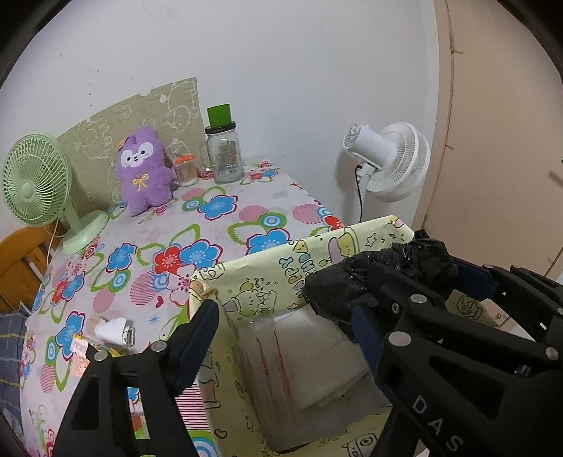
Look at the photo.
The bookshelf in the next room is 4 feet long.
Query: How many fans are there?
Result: Two fans
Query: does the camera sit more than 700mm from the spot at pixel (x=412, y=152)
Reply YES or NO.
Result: NO
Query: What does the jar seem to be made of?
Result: The jar seems to be made of clear glass or plastic.
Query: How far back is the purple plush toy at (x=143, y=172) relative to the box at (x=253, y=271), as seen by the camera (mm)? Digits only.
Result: 252
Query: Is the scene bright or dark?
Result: Fairly bright
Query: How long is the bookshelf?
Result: 4 feet
